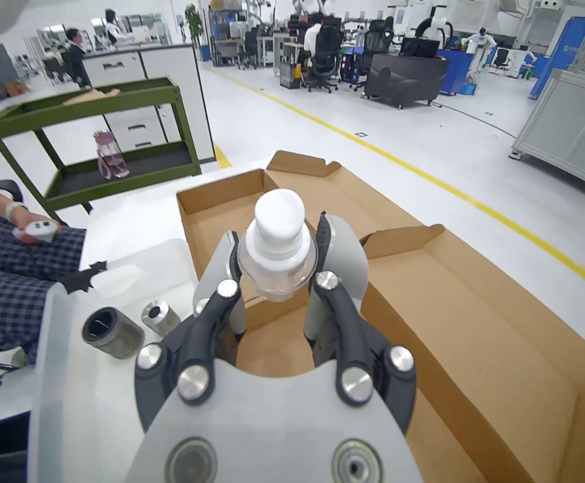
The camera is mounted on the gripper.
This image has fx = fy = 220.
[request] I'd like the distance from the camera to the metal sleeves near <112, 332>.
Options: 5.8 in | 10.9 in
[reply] 10.9 in
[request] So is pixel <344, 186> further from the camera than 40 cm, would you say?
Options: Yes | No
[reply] Yes
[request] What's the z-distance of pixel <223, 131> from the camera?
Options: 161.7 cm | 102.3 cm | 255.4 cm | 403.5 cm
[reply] 255.4 cm
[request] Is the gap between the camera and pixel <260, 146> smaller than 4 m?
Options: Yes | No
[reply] Yes
